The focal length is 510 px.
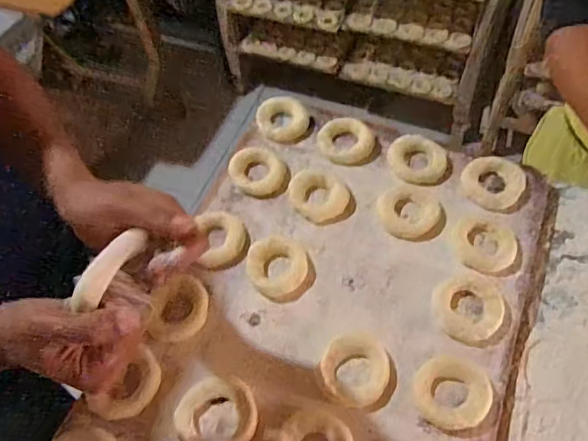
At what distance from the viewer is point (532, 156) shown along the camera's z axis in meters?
0.83

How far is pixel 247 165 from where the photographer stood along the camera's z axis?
706 mm

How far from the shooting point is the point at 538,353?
56.9 centimetres

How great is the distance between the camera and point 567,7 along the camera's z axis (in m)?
1.35

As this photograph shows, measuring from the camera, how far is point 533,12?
1.44 meters

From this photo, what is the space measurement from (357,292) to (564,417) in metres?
0.26

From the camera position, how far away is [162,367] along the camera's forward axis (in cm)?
55.1

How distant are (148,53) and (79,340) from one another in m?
1.80

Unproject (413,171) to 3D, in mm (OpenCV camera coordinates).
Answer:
(160, -65, 679)

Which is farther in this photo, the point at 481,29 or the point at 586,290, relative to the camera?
the point at 481,29

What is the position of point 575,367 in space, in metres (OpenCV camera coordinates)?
(0.313, 0.163, 0.554)

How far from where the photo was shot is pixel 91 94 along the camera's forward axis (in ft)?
5.99

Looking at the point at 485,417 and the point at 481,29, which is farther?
the point at 481,29

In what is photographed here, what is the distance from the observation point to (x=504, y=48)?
1571 millimetres

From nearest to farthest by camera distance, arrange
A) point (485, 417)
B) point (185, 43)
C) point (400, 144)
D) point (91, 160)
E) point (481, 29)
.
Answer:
point (485, 417), point (400, 144), point (481, 29), point (91, 160), point (185, 43)

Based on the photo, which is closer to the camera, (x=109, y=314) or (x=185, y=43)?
(x=109, y=314)

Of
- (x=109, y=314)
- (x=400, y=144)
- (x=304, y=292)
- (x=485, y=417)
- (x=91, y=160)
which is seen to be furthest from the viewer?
(x=91, y=160)

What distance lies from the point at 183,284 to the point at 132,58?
151.9 cm

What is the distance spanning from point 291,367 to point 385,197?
0.831 feet

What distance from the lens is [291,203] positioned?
670mm

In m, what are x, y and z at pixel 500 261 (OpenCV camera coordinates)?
(0.250, 0.050, 0.612)

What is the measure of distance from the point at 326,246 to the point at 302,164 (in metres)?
0.13

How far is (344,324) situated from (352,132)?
27.9cm
